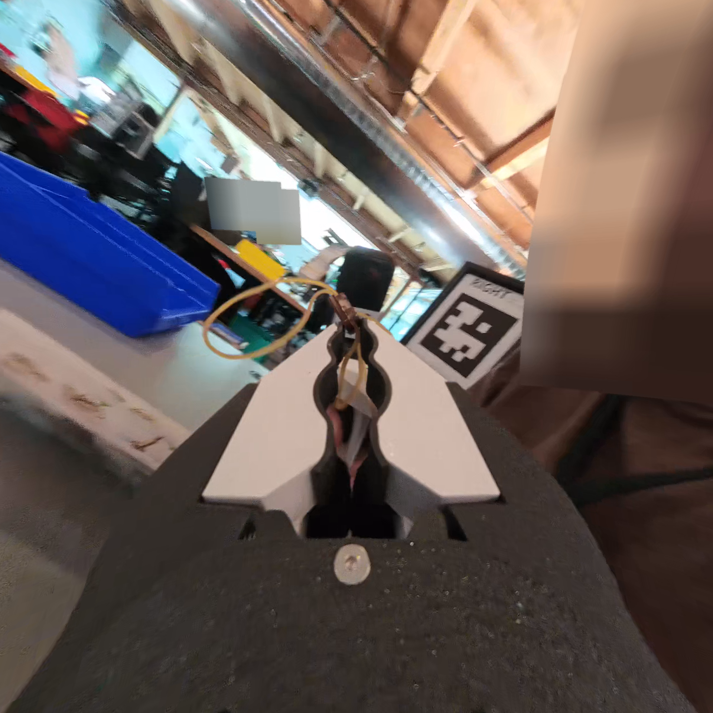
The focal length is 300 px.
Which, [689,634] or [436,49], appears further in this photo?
[436,49]

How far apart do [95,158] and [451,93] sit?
138.24 inches

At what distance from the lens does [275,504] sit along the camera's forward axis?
0.064 m

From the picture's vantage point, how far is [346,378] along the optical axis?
155 mm

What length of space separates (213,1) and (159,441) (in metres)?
5.317

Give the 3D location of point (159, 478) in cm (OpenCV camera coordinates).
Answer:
(-4.4, 2.7, 6.7)

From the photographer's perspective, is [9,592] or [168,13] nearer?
[9,592]

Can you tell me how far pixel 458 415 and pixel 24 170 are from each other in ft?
2.240

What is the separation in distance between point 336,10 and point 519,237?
3.257m

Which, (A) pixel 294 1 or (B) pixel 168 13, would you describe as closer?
(A) pixel 294 1

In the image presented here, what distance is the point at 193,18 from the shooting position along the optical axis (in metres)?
3.421

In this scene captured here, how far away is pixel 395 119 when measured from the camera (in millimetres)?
3618

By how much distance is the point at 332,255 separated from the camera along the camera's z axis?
273.3cm

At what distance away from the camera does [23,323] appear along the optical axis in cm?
19.1

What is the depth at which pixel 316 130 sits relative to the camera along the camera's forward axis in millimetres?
3830

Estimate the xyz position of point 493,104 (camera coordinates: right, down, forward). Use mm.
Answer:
(1407, -2584, 3068)

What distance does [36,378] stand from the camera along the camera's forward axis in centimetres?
19.7
